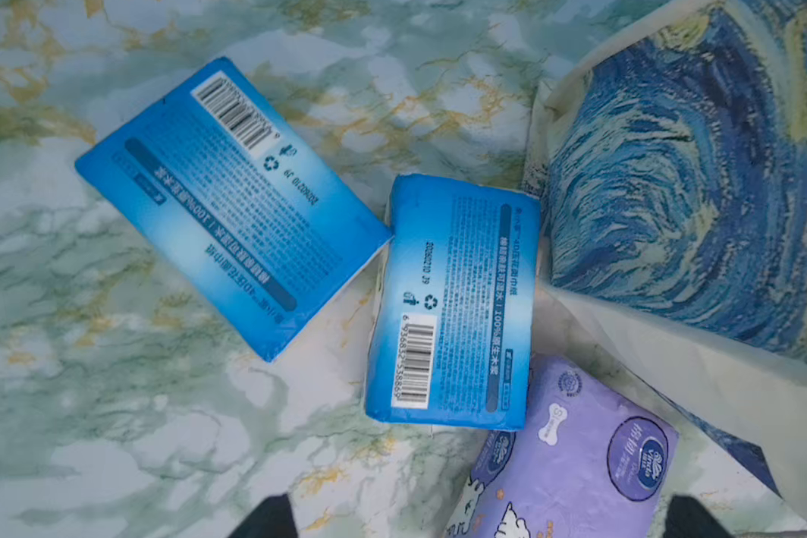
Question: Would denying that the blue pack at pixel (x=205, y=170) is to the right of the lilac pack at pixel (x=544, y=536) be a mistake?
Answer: No

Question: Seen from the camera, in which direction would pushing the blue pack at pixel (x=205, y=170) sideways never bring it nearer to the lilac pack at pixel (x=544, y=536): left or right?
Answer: Left

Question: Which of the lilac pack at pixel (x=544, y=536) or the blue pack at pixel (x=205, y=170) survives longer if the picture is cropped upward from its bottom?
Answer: The blue pack

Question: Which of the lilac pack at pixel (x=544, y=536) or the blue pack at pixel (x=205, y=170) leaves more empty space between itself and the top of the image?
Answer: The lilac pack

